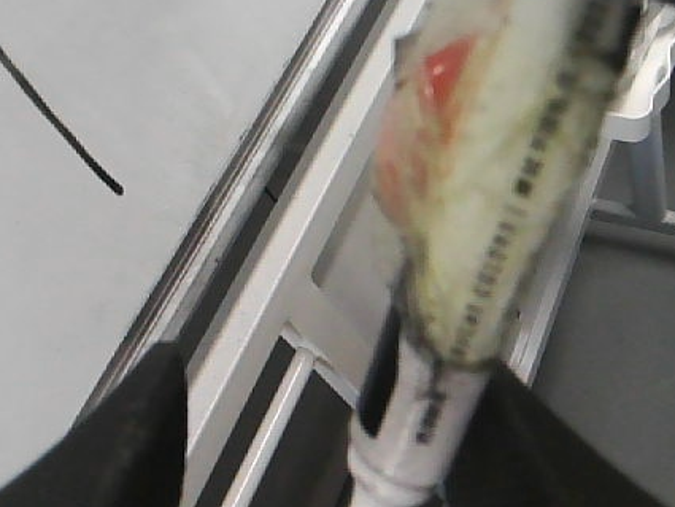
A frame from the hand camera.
estimated 3D distance, the spot at pixel (358, 448) to the spot at pixel (375, 172):
3.8 cm
distance the spot at pixel (75, 375) to the spot at pixel (99, 441):
15.9 cm
proximity winner the spot at pixel (375, 172) vs the spot at pixel (126, 174):
the spot at pixel (375, 172)
dist the spot at pixel (191, 81) to the spot at pixel (126, 174):
3.8 cm
